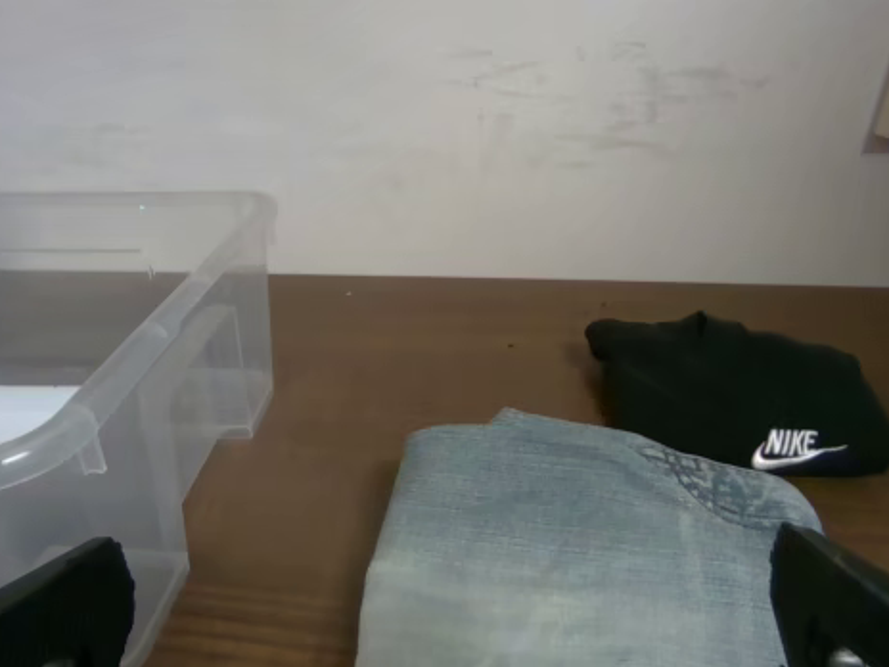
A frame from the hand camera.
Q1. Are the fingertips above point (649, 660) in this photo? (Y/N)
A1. Y

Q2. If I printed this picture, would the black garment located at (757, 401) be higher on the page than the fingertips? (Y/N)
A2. Y

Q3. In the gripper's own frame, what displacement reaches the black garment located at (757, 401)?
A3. right: 203 mm, down: 120 mm and forward: 262 mm

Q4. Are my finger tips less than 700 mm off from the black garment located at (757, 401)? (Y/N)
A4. Y

